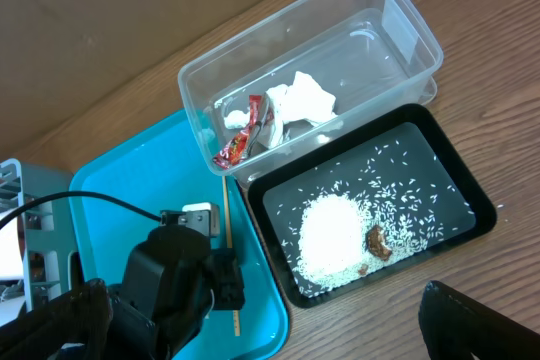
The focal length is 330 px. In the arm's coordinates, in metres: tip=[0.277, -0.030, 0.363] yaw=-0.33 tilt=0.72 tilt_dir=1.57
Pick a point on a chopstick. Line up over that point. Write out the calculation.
Chopstick: at (227, 208)
Where the gripper would land: (338, 269)
Error right in the picture ≈ -0.165 m
Error up in the picture ≈ 0.089 m
Picture right, in the arm's axes = (cos(yaw), sin(yaw)) = (cos(-0.33), sin(-0.33)) = (0.946, -0.324)
Picture up, in the arm's axes = (-sin(yaw), cos(yaw)) = (0.324, 0.946)
Move = error right · picture right + error up · picture up = -0.165 · (0.946, -0.324) + 0.089 · (0.324, 0.946) = (-0.127, 0.138) m
Target = tip + move = (0.277, -0.030) + (-0.127, 0.138) = (0.150, 0.108) m
Distance to move = √((-0.127)² + 0.138²) = 0.188 m
Already lined up (within 0.02 m)? 0.188 ≥ 0.02, so no
